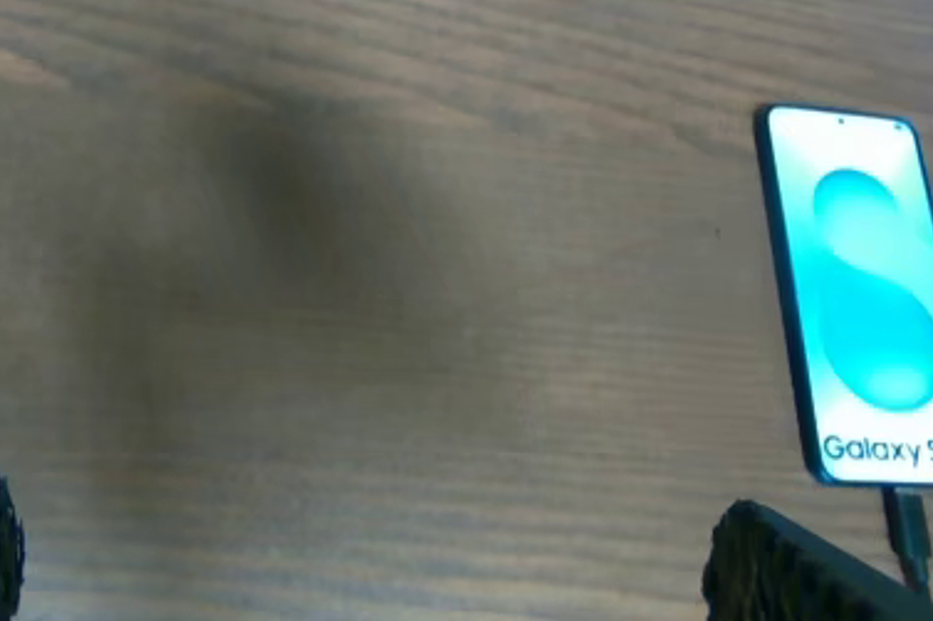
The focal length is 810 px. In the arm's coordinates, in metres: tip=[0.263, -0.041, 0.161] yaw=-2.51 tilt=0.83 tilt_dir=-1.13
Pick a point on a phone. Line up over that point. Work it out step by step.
Phone: at (879, 362)
Spot straight below the gripper: (247, 559)
Gap right in the image ~ 0.241 m
Gap up in the image ~ 0.074 m
Image right, in the arm's axes = (cos(yaw), sin(yaw)) = (cos(-2.51), sin(-2.51)) = (-0.807, -0.590)
Image up, in the arm's axes = (-sin(yaw), cos(yaw)) = (0.590, -0.807)
Move = gap right * image right + gap up * image up = 0.241 * (-0.807, -0.590) + 0.074 * (0.590, -0.807) = (-0.151, -0.202) m
New position = tip + move = (0.263, -0.041) + (-0.151, -0.202) = (0.112, -0.243) m
Distance to move = sqrt((-0.151)**2 + (-0.202)**2) = 0.252 m
Lined up before moving (within 0.02 m)? 0.252 >= 0.02, so no
